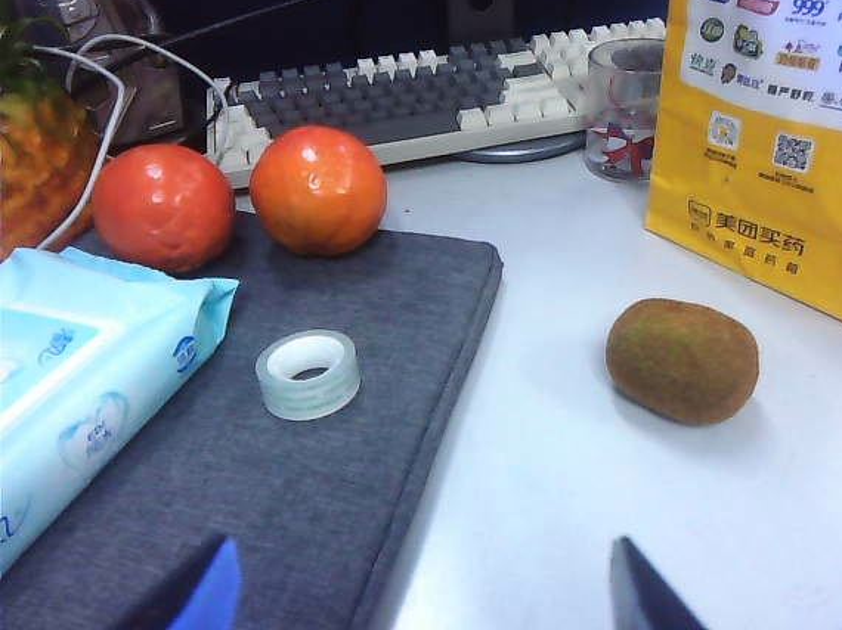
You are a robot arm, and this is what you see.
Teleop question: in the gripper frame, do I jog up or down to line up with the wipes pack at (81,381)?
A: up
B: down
B: down
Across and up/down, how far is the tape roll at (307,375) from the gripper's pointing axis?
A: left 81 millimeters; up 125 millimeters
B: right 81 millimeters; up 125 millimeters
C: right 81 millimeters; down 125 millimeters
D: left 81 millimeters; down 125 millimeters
D: left 81 millimeters; down 125 millimeters
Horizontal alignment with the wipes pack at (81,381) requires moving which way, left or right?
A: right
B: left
B: left
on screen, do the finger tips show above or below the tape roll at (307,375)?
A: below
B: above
A: below
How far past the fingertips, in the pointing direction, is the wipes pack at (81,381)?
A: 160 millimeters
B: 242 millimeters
A: 160 millimeters
